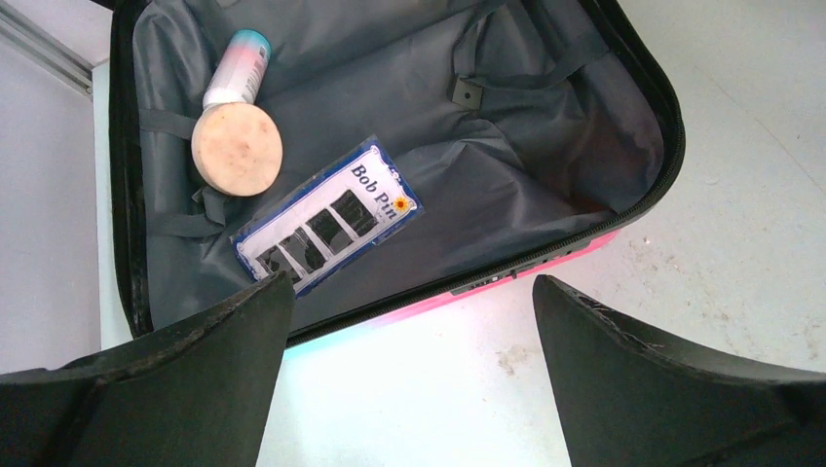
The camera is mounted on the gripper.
Query: right or left: gripper position relative to the round beige disc in the photo?
Options: right | left
Result: right
Query: To put the teal-capped tube at the round beige disc, which way in the frame must it move? Answer with up or down.
Options: down | up
Result: down
Query: If the gripper wants to line up with the teal-capped tube, which way should it move laterally?
Options: right | left
Result: left
